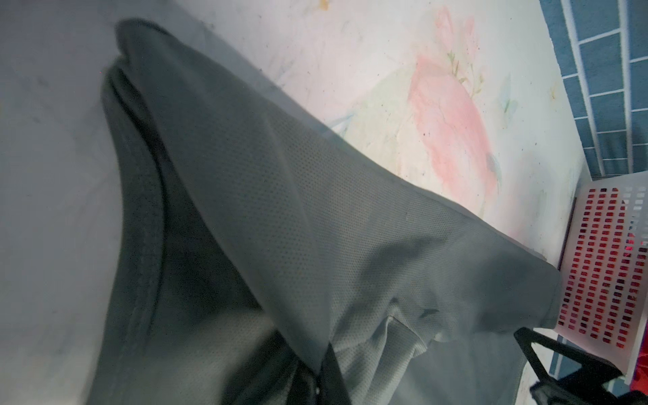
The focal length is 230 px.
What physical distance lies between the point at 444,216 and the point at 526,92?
0.664 feet

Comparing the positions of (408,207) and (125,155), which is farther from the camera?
(408,207)

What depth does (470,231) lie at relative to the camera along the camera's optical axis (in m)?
0.212

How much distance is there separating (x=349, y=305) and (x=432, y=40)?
176mm

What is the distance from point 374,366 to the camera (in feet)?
0.459

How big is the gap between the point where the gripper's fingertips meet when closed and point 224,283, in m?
0.046

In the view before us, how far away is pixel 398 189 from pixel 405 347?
0.325 ft

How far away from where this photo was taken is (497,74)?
215 millimetres

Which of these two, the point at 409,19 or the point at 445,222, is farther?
the point at 445,222

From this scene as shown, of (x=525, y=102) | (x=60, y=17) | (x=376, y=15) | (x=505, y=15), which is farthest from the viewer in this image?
(x=525, y=102)

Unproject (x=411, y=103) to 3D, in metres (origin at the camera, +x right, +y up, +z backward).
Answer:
(0.066, 0.075, -0.154)

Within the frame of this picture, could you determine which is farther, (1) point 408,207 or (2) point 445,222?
(2) point 445,222

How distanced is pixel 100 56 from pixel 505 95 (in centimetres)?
31.2

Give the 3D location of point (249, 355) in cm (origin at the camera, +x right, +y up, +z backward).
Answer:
(-3.1, -5.9, -10.6)

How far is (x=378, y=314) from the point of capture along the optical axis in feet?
0.459

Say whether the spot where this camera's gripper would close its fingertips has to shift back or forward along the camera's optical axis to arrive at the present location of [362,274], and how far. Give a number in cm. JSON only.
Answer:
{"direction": "forward", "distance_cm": 4.3}

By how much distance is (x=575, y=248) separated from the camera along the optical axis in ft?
1.414

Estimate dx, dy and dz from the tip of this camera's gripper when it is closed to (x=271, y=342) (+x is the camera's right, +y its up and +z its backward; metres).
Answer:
(-0.021, -0.005, -0.017)

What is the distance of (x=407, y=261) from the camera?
6.15 inches

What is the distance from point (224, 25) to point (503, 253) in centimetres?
32.7

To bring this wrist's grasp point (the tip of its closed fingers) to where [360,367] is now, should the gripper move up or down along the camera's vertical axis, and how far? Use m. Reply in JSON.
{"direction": "down", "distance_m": 0.031}

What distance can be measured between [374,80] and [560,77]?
360 millimetres

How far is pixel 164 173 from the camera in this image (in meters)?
0.081

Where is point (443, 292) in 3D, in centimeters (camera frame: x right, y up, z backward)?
(11.0, -5.8, -19.6)

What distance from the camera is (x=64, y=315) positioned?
0.246ft

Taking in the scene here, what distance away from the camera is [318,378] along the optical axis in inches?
2.86

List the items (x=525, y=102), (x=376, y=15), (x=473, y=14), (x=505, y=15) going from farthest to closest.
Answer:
1. (x=525, y=102)
2. (x=505, y=15)
3. (x=473, y=14)
4. (x=376, y=15)
